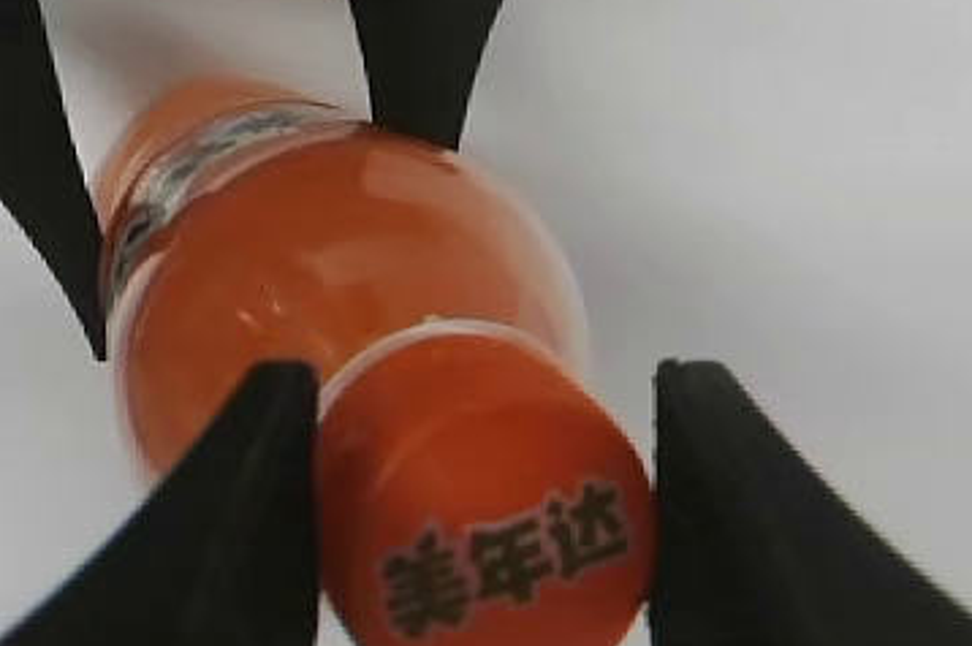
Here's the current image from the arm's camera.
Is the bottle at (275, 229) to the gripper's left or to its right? Left.
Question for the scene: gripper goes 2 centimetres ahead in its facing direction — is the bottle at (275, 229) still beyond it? Yes.
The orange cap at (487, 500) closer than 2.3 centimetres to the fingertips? Yes.
